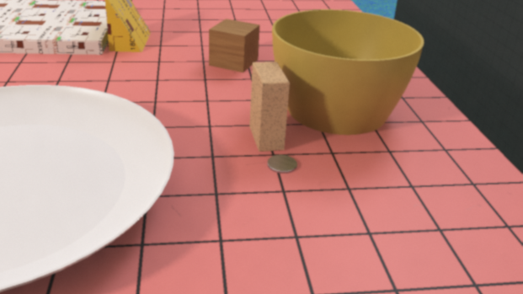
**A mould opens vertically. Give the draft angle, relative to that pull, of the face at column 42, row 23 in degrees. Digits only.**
90

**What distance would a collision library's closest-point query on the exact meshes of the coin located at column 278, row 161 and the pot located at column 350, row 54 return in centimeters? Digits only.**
4

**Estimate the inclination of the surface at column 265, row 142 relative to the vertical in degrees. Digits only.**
0

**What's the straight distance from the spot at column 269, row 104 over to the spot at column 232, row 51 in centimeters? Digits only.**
15

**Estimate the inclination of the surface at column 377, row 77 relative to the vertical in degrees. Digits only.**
8

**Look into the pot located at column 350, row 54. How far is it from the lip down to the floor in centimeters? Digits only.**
6

